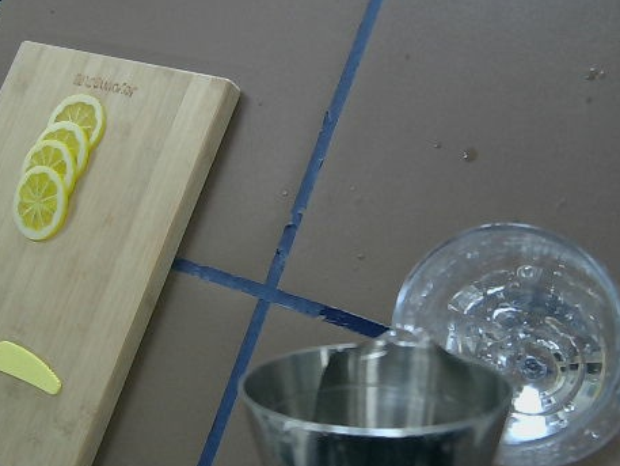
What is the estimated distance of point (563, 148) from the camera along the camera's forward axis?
14.94 inches

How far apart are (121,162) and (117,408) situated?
18.6 cm

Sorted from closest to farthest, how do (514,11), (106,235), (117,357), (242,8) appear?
(514,11) < (117,357) < (106,235) < (242,8)

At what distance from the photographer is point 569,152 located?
1.237 feet

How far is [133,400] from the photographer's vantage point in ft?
1.476

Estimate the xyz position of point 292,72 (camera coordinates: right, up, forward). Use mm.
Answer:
(-13, 119, 475)

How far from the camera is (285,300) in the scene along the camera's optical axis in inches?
16.72

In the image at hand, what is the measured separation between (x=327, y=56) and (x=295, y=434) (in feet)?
1.134

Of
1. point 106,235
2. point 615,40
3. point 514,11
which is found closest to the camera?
point 615,40

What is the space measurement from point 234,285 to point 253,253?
0.027 m

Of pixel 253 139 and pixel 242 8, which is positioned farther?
pixel 242 8

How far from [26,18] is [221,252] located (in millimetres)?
340

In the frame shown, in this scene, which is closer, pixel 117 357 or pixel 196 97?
pixel 117 357

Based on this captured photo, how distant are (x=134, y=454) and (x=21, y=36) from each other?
412mm

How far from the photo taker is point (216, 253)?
1.499ft

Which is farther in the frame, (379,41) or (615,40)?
(379,41)

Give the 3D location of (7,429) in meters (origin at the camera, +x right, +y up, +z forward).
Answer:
(-0.225, -0.146, 0.466)

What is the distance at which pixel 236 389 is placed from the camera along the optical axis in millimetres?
420

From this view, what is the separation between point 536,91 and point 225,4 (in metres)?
0.262

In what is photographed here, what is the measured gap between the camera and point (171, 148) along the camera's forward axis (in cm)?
48.0

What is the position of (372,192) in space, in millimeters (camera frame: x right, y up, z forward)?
(42, 27, 422)

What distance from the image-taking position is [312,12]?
0.483m

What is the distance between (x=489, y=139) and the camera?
400mm
